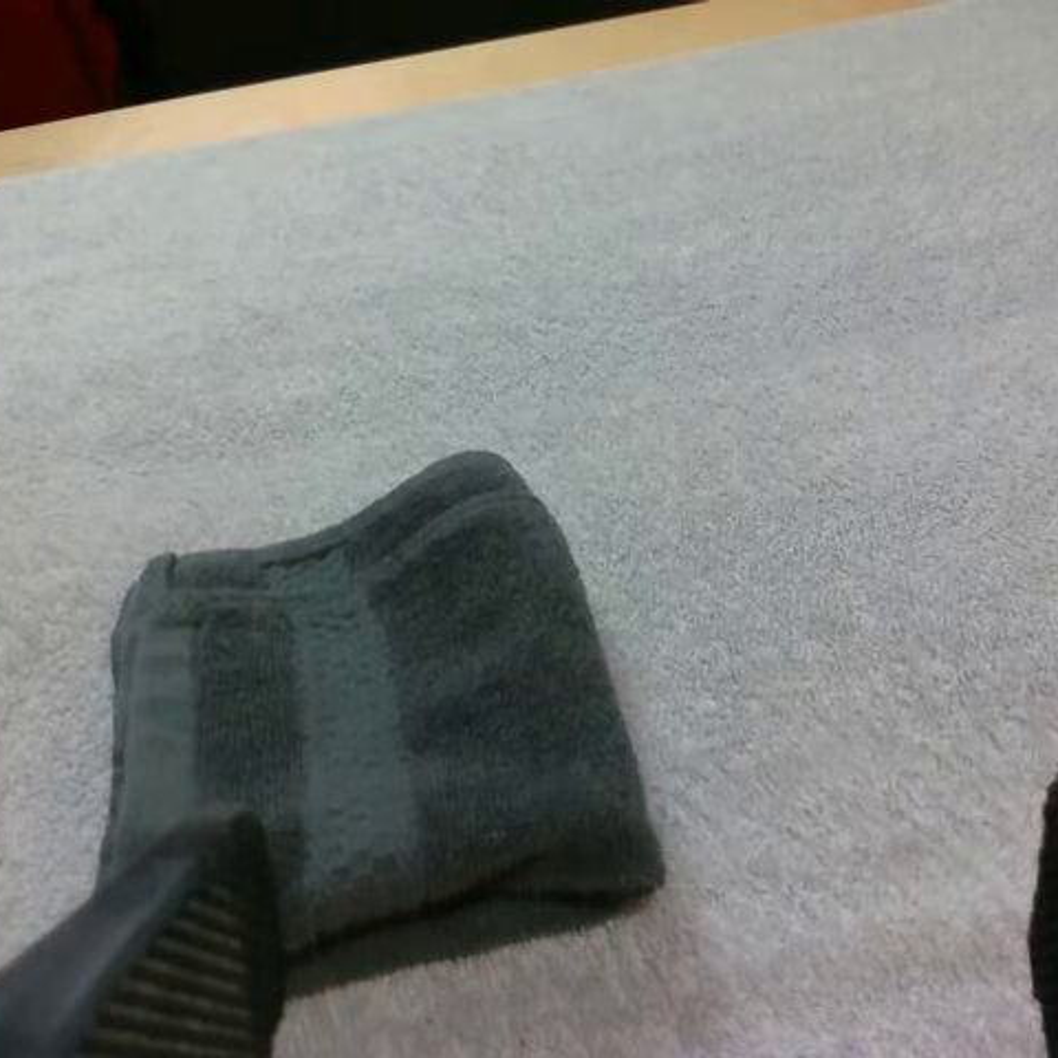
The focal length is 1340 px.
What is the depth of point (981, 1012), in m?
0.317
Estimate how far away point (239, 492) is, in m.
0.469
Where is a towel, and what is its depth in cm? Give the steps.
Location: (384, 682)
Endpoints: (111, 815), (604, 665)
Size in the image = sqrt((604 - 111)**2 + (815 - 665)**2) = 515 px
Actual size ~ 13.5 cm
Distance = focal length * actual size / size in the image = 1340 * 13.5 / 515 = 35.1 cm
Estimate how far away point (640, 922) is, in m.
0.340
